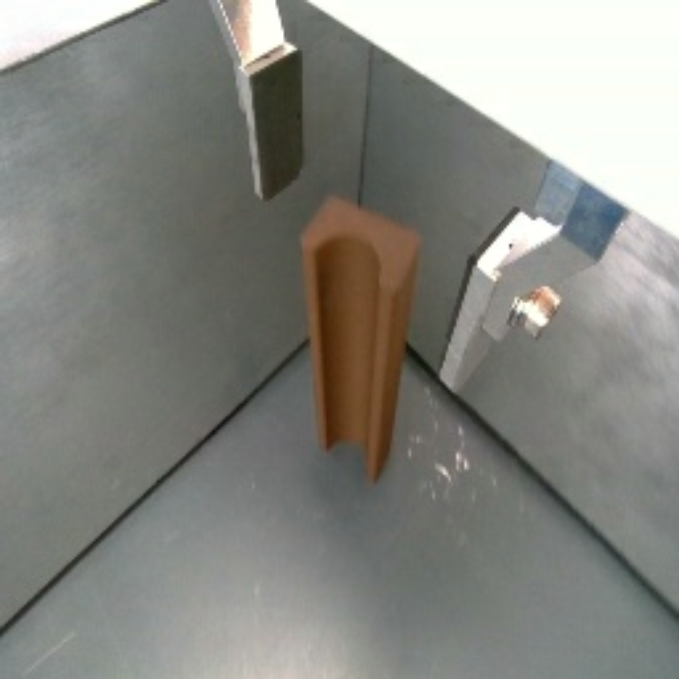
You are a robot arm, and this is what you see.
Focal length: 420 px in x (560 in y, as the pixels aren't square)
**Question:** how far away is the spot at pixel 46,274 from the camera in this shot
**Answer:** 25.2 cm

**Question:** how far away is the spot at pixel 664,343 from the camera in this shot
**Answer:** 24.7 cm

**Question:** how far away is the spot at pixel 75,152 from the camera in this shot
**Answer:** 25.8 cm

